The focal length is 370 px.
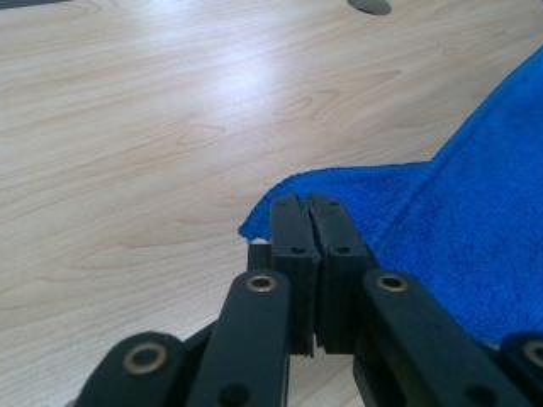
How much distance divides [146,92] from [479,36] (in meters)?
0.337

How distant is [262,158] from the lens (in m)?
0.225

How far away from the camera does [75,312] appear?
154 millimetres

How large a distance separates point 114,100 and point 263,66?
0.374ft

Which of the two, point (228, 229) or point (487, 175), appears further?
point (228, 229)

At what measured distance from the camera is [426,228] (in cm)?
13.8

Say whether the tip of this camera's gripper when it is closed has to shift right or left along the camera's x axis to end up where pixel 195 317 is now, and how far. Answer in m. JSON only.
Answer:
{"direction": "left", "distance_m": 0.041}

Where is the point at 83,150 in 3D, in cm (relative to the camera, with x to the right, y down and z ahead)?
(-10.7, -3.0, 20.7)

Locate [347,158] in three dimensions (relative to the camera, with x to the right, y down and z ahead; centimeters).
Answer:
(4.8, -2.9, 23.6)

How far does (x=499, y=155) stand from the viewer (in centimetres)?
16.4

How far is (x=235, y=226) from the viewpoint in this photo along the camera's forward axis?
193 mm

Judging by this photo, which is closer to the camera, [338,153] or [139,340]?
[139,340]

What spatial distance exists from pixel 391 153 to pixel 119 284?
18.2cm

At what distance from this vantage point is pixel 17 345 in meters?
0.143

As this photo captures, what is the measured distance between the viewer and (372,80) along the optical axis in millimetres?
296

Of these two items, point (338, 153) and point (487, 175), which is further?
point (338, 153)

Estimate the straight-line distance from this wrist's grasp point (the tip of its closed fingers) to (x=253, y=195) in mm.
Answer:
95

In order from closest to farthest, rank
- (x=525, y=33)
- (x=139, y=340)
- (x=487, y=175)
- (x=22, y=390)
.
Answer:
(x=139, y=340) < (x=22, y=390) < (x=487, y=175) < (x=525, y=33)

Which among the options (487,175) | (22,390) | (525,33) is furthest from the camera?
(525,33)

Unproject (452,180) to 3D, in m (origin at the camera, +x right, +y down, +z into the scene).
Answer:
(0.072, -0.009, 0.149)

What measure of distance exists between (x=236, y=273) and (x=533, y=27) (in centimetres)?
45.0

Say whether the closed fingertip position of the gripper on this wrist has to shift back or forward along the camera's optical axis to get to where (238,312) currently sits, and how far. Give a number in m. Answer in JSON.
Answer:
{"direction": "back", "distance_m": 0.050}

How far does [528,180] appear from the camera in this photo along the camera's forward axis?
0.536 feet

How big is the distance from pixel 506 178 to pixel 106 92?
0.765 feet

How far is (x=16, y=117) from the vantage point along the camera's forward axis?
21.4cm

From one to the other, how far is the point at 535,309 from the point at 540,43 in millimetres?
375

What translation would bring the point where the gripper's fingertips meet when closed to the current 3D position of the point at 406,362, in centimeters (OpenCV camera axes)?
(1.2, 1.6, -6.0)
